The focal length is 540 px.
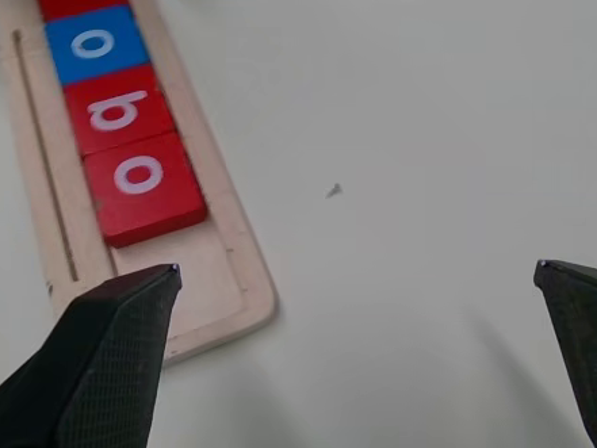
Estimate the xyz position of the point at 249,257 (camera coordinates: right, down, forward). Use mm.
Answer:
(-14, 10, 158)

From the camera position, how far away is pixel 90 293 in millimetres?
83

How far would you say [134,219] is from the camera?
6.13 inches

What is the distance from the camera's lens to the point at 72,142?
0.170 m

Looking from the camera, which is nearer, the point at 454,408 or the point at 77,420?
the point at 77,420

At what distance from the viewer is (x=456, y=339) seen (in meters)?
0.157

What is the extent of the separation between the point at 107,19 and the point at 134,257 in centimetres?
8.9

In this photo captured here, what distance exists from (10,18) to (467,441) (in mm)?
205

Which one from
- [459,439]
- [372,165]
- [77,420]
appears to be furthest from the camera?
[372,165]

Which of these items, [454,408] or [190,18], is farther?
[190,18]

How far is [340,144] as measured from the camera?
18.3cm

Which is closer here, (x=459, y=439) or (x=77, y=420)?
(x=77, y=420)

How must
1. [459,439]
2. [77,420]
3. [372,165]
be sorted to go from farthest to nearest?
[372,165] > [459,439] > [77,420]

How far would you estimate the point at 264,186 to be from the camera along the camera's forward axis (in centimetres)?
17.5

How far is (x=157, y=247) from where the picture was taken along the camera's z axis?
0.159m

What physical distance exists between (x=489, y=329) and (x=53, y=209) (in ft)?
0.444

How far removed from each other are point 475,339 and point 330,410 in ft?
0.158

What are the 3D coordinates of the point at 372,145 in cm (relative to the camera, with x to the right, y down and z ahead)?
(2.6, -2.7, 18.4)

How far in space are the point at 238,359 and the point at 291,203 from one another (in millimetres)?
52

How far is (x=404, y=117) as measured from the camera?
190 mm

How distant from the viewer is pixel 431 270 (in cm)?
16.5

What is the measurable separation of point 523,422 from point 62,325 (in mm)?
128

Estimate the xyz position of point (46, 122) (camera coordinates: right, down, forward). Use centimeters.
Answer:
(-8.1, -3.3, 17.3)
